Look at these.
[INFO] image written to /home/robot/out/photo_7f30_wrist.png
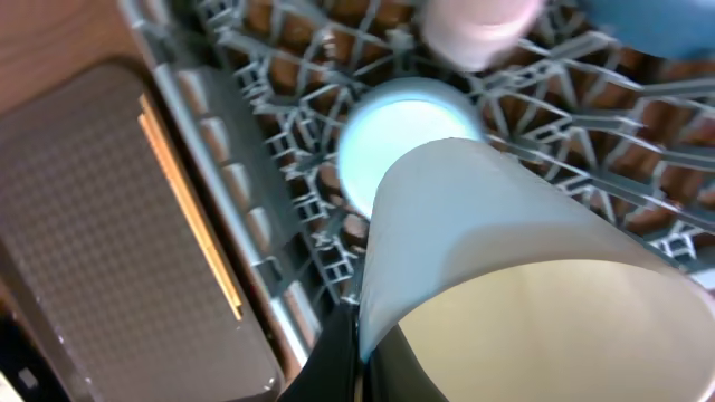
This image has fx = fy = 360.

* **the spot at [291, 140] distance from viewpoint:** 0.336 metres
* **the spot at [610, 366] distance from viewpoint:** 0.097 metres
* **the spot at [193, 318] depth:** 0.418 metres
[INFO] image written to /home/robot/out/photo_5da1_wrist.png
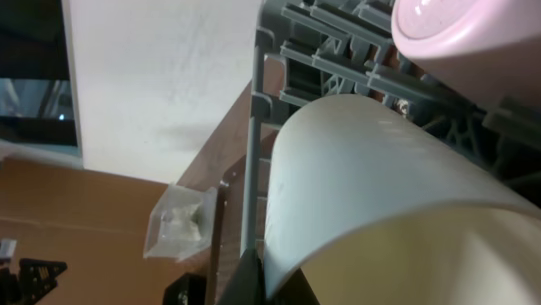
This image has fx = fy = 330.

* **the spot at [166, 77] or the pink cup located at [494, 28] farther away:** the spot at [166, 77]
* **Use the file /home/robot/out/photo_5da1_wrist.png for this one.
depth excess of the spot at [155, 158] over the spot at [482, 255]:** 0.985 metres
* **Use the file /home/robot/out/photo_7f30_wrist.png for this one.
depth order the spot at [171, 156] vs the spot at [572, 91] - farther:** the spot at [171, 156]
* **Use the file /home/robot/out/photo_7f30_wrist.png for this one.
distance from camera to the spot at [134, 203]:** 0.397 metres
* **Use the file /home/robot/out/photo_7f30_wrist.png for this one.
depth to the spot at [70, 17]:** 0.365 metres
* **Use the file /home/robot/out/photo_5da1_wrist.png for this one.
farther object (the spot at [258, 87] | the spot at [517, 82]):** the spot at [258, 87]
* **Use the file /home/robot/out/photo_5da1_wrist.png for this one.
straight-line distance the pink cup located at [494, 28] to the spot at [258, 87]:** 0.250 metres
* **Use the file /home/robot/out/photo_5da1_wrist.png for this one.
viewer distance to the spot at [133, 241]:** 1.192 metres
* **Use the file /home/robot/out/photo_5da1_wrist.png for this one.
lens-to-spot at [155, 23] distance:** 0.568 metres
